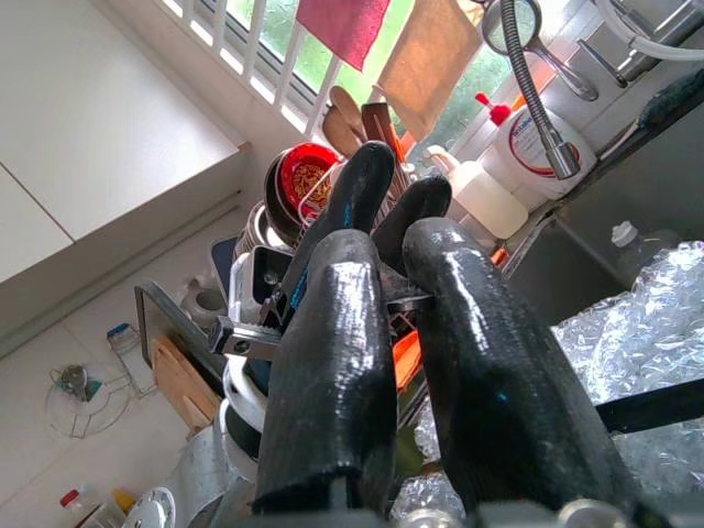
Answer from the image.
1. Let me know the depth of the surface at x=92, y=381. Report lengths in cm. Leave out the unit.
90.1
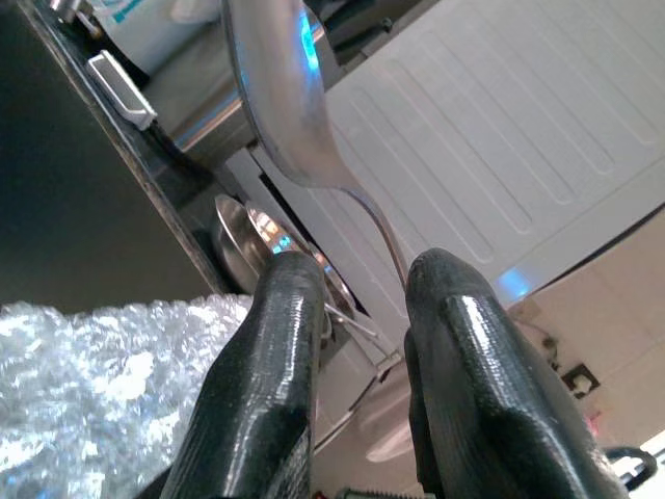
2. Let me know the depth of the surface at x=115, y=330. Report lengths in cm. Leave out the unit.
15.7
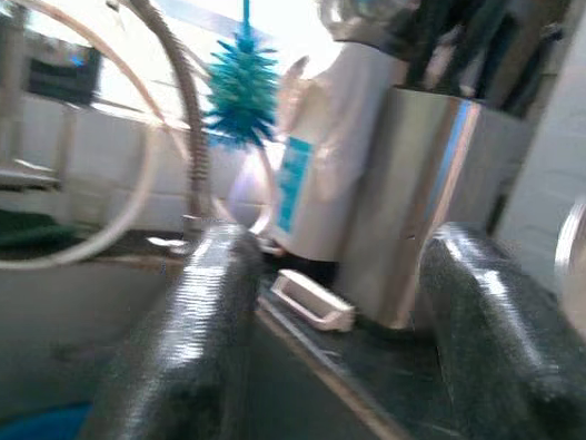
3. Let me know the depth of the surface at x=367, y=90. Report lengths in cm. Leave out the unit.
44.0
